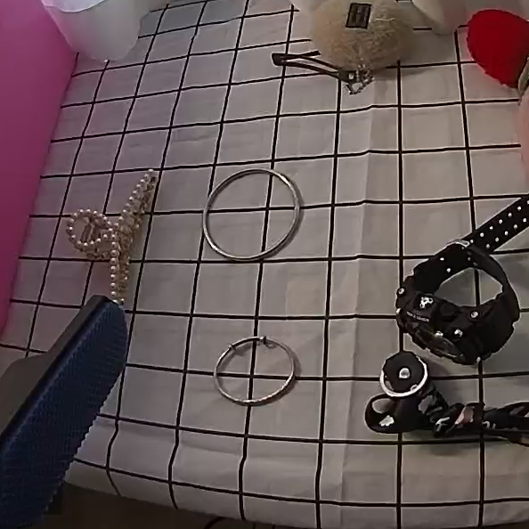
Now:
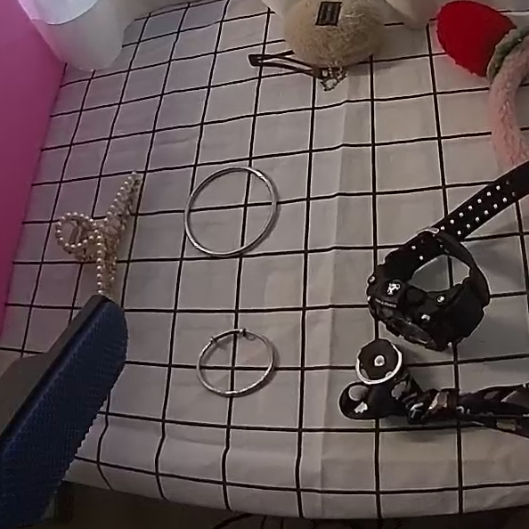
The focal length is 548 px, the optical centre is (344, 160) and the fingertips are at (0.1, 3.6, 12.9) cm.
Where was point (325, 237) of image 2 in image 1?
[349, 245]
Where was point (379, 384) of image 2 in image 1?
[405, 397]
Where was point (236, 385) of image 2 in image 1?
[255, 393]
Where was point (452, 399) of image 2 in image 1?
[477, 413]
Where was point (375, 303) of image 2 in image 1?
[405, 315]
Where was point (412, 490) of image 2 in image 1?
[433, 503]
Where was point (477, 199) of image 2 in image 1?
[508, 212]
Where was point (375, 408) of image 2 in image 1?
[400, 421]
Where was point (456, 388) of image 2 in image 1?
[481, 403]
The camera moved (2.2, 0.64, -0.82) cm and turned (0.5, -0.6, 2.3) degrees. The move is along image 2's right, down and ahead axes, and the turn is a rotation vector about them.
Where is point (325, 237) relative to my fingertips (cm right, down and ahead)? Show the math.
Same point in image 1: (349, 245)
Lens distortion: small
With the camera's turn undone = (349, 245) rotated by (-0.5, 0.6, -2.3) degrees = (358, 250)
Shift in x = 358 - 325 = 33 px
Pixels from centre = 358 - 344 = 14 px
Depth = (focal length · move right - pixels from centre · move ahead) / shift = (548 · 2.2 - 14 · (-0.82)) / 33 = (1205.6 - (-11.48)) / 33 = 1217.08 / 33 = 36.9 cm
Right of the camera = (x - centre x) · depth / focal length = (325 - 344) · 36.9 / 548 = -1.3 cm
Down from the camera = (y - centre y) · depth / focal length = (237 - 160) · 36.9 / 548 = 5.2 cm
From the fingertips = (right, down, depth) - fingertips = (-1.3, 5.2, 36.9) - (0.1, 3.6, 12.9) = (-1.4, 1.6, 24.0) cm
Is that point where the fingertips would close? no
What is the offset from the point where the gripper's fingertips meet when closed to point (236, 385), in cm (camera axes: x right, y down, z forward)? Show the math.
Same point in image 1: (255, 393)
Lens distortion: too large to triangulate
Depth by eye ≈ 32.1 cm
Right of the camera ≈ -6.8 cm
Down from the camera ≈ 14.2 cm
From the fingertips = (right, down, depth) - fingertips = (-6.8, 14.2, 32.1) - (0.1, 3.6, 12.9) = (-6.9, 10.6, 19.2) cm
Is that point where the fingertips would close? no
